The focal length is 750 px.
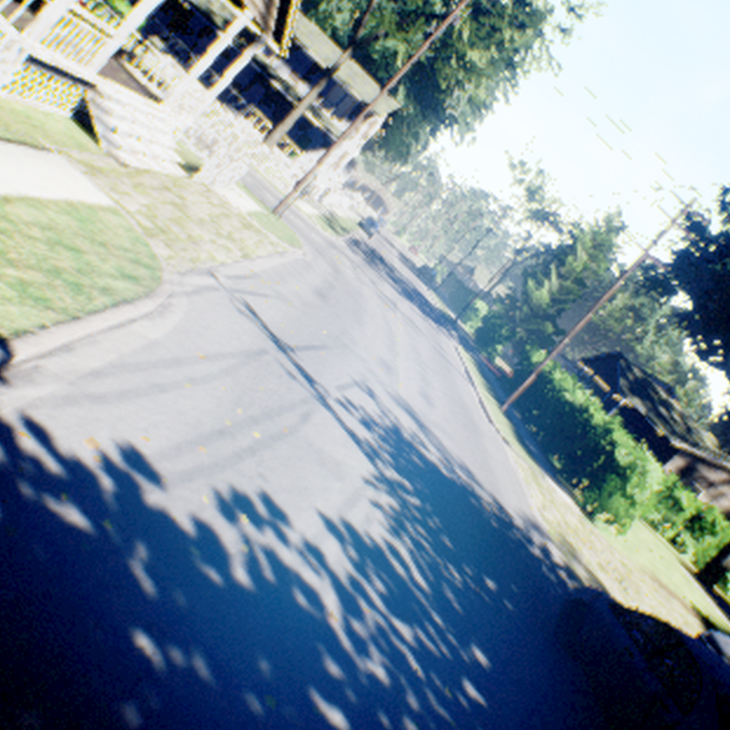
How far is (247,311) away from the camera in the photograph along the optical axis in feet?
45.6

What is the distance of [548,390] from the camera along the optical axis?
37.0 m

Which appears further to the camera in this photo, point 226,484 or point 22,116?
point 22,116

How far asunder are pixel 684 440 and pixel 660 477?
25.6 m

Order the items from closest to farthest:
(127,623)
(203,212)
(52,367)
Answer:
(127,623)
(52,367)
(203,212)

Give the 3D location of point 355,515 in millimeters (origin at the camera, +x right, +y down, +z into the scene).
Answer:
(-71, 1825, 9626)

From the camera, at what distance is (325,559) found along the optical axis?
7.99 metres

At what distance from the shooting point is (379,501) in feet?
35.1

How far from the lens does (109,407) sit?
7.33 metres

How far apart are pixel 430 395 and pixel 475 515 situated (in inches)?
303

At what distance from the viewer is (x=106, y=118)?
15831 mm

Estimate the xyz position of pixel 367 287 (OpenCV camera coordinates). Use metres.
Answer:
(0.21, -3.49, 32.77)

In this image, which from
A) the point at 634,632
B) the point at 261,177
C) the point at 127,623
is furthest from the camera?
the point at 261,177

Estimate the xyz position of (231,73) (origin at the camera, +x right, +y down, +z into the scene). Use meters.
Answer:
(-3.92, -8.73, 22.24)

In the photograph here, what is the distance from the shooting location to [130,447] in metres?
7.01

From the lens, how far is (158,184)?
17.3 metres

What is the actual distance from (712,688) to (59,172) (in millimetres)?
11491

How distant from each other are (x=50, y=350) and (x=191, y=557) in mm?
2506

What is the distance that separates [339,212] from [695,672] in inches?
2377

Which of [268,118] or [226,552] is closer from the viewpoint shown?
[226,552]

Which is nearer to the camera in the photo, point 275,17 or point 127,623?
point 127,623

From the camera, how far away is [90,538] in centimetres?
560

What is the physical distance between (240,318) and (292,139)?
156ft
